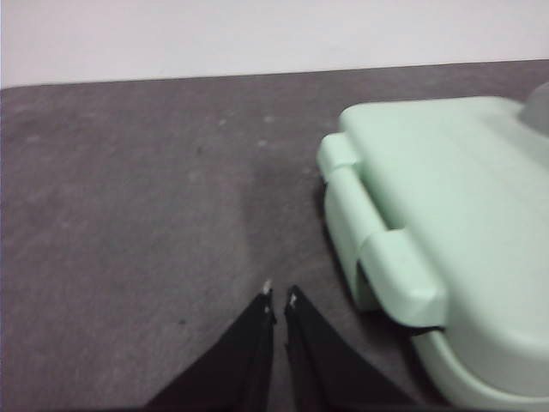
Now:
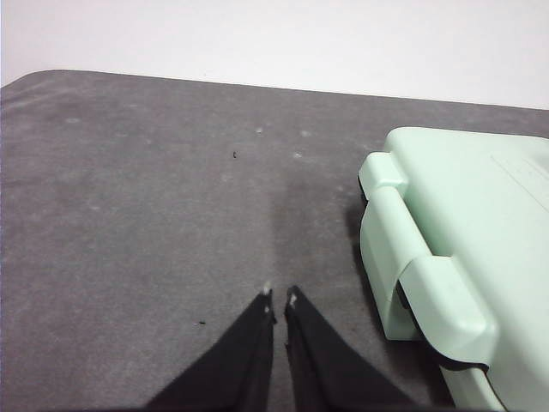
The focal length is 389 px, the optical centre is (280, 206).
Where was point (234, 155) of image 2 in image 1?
[199, 152]
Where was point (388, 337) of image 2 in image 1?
[359, 310]
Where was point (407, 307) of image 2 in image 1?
[368, 282]
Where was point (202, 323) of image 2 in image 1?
[183, 322]
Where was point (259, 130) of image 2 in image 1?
[222, 121]
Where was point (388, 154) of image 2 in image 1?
[342, 135]
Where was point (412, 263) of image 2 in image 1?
[367, 241]
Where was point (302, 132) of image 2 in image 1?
[265, 118]
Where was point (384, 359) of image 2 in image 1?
[358, 330]
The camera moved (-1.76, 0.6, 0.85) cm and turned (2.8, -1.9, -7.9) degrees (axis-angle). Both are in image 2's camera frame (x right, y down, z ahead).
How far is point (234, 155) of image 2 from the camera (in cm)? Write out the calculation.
Same point in image 1: (199, 152)
Lens distortion: small
With the camera's turn undone = (199, 152) rotated by (-2.8, 1.9, 7.9) degrees = (220, 162)
Parallax in x = 220 - 234 = -14 px
Pixels from centre = 220 - 280 = -60 px
Depth = (focal length * move right - pixels from centre * move ahead) / parallax = (389 * (-1.76) - (-60) * 0.85) / (-14) = (-684.64 - (-51)) / (-14) = -633.64 / (-14) = 45.3 cm
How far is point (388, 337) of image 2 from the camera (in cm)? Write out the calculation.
Same point in image 1: (359, 310)
Lens distortion: small
With the camera's turn undone = (359, 310) rotated by (-2.8, 1.9, 7.9) degrees = (357, 342)
Parallax in x = 357 - 388 = -31 px
Pixels from centre = 357 - 280 = 77 px
Depth = (focal length * move right - pixels from centre * move ahead) / parallax = (389 * (-1.76) - 77 * 0.85) / (-31) = (-684.64 - 65.45) / (-31) = -750.09 / (-31) = 24.2 cm
